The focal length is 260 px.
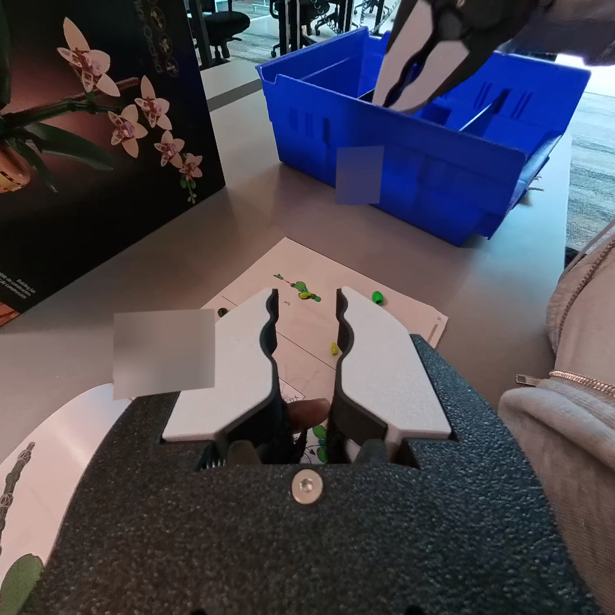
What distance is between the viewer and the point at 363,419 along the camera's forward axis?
6.8cm

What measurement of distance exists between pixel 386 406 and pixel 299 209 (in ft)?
0.91

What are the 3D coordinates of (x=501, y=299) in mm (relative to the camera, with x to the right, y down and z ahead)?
(175, -7, 233)

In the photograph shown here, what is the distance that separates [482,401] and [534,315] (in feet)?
0.70

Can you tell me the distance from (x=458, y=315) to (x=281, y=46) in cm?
350.8

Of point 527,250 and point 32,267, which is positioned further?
point 527,250

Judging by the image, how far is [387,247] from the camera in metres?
0.27

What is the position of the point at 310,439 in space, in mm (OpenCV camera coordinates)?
(2, 83, 162)

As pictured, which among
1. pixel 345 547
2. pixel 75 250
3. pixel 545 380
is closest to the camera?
pixel 345 547

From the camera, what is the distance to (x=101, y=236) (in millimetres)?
233

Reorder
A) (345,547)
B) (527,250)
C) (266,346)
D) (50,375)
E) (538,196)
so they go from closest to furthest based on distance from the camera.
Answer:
1. (345,547)
2. (266,346)
3. (50,375)
4. (527,250)
5. (538,196)

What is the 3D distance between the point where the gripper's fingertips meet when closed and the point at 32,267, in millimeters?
224

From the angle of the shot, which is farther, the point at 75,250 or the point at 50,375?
the point at 75,250

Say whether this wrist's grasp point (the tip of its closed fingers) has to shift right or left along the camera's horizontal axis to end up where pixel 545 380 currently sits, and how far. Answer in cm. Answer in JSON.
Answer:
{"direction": "right", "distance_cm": 13.4}

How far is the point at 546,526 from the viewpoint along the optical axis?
0.05m

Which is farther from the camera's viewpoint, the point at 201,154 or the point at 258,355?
the point at 201,154

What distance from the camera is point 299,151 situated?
323 millimetres

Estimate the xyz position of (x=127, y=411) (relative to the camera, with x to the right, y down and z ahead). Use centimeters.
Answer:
(-4.8, 2.8, 6.9)

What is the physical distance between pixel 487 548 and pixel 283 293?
0.20m

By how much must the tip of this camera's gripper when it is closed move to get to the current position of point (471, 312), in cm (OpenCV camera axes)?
(14.2, 1.3, 8.0)

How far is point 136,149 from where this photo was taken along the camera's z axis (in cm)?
22.2

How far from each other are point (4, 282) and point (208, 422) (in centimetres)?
24.1

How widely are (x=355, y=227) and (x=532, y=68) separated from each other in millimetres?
265

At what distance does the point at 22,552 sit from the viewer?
0.13 meters

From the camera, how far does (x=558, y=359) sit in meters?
0.17

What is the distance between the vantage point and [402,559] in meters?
0.04

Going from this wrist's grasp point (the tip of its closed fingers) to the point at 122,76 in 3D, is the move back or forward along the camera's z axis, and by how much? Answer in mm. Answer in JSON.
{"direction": "forward", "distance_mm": 47}
